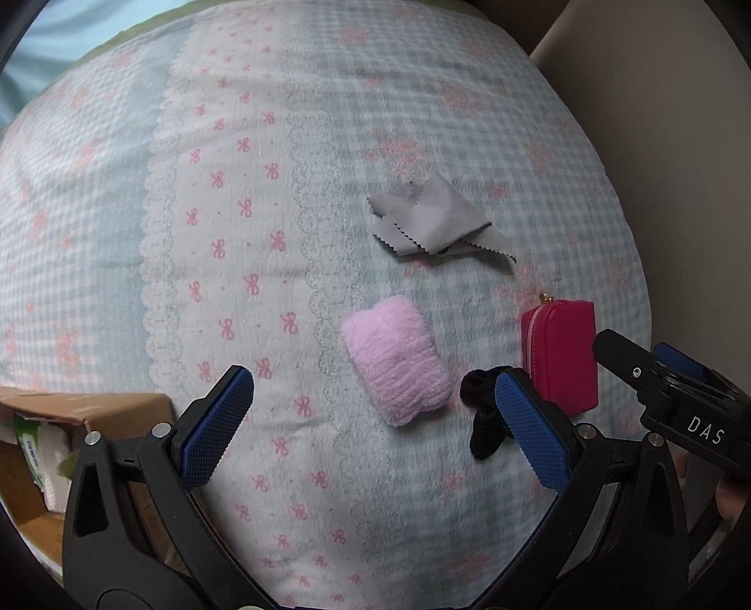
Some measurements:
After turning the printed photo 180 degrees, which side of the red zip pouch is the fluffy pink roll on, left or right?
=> right
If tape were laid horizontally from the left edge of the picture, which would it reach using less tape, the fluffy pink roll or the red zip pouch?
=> the fluffy pink roll
